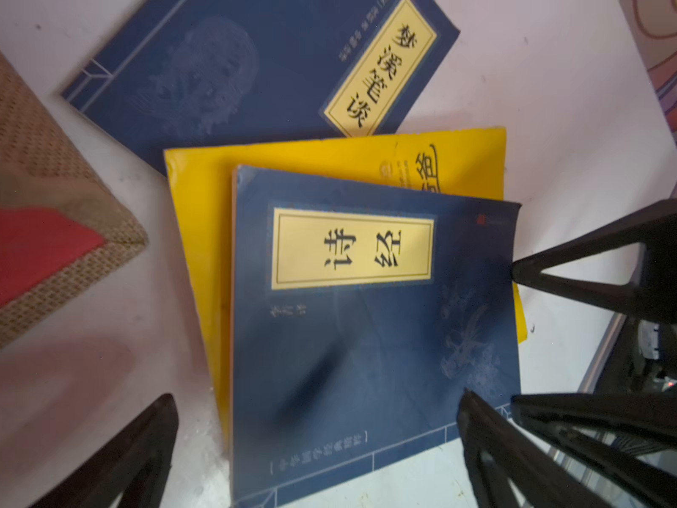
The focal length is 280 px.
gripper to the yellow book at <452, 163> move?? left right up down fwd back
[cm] right 8.5 / up 5.4 / forward 11.5
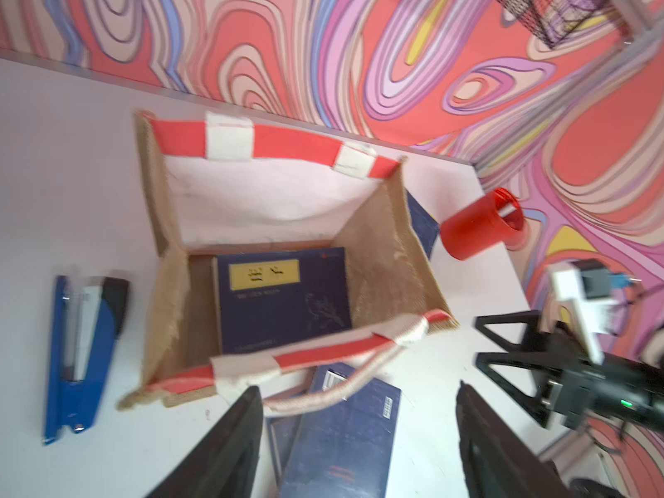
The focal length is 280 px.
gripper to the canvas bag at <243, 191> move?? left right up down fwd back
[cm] left 11.8 / up 0.3 / forward 22.2
